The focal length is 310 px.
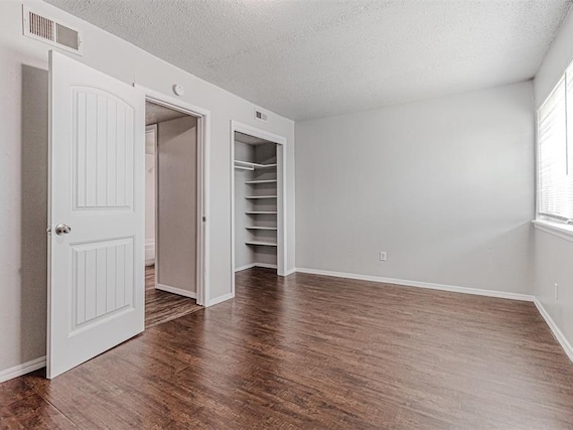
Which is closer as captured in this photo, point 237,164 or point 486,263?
point 486,263

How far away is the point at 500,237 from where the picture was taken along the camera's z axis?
3.83m

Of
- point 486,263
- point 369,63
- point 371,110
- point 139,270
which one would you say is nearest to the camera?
point 139,270

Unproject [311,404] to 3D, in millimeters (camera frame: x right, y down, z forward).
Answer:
(138, 1051, 1755)

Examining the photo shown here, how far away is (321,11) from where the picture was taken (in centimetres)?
226

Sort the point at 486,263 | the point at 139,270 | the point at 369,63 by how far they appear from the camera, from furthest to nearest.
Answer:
the point at 486,263 → the point at 369,63 → the point at 139,270

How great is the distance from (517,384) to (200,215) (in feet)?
9.82

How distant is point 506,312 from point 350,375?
2201mm

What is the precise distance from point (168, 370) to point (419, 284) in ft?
11.2

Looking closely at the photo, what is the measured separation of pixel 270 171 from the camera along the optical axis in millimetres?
5891

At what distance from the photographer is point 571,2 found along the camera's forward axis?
7.31 feet

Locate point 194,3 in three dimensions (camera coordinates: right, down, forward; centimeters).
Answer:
(-63, -146, 215)

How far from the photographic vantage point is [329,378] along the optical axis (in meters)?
2.03

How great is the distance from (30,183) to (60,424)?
1.49m

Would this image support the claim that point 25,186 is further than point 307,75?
No

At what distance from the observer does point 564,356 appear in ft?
7.68

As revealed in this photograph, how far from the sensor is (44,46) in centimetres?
211

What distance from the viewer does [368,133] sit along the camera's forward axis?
467 cm

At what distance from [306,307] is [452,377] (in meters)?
1.62

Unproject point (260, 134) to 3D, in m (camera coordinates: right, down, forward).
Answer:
(-0.37, -1.13, 4.41)

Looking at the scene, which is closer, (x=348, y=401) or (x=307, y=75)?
(x=348, y=401)

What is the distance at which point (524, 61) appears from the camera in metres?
3.15

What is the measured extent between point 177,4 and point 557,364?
3.62 metres
